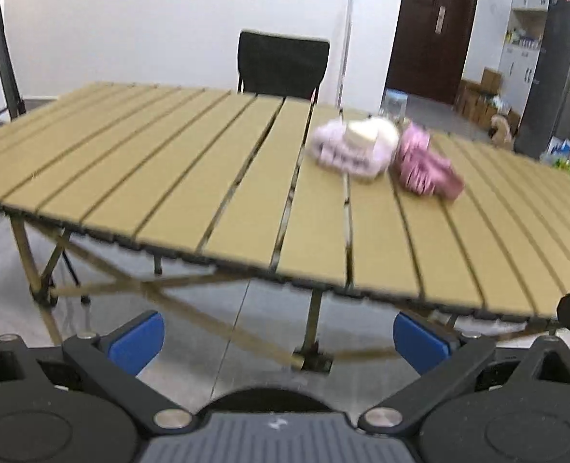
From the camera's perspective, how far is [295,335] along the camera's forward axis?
2.782 ft

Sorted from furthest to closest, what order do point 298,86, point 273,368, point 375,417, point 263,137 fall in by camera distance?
point 298,86
point 273,368
point 263,137
point 375,417

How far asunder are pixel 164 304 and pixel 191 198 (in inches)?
5.17

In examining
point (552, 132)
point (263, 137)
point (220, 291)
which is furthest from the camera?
point (552, 132)

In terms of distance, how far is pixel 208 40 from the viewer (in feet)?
5.74

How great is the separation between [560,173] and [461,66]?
3.70m

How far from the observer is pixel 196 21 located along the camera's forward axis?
1691 millimetres

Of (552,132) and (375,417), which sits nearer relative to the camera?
(375,417)

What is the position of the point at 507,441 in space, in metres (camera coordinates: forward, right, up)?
(0.046, 0.039, -0.037)

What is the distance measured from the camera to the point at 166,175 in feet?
1.24

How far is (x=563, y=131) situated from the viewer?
6.821 feet

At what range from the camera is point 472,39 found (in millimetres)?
3357

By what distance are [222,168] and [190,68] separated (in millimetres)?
1725

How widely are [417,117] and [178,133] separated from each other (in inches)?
120.99

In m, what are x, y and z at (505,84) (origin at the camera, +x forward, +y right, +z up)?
(3.277, 2.504, 1.653)

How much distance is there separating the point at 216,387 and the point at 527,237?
2.086 feet

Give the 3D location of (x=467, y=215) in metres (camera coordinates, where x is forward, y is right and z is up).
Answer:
(0.397, 0.221, 0.019)

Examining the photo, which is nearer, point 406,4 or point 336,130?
point 336,130

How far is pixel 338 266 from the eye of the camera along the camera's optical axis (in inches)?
11.22

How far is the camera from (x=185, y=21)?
1.70 meters

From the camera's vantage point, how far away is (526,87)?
9.255 ft

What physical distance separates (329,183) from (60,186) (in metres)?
0.30

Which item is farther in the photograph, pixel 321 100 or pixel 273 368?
pixel 321 100
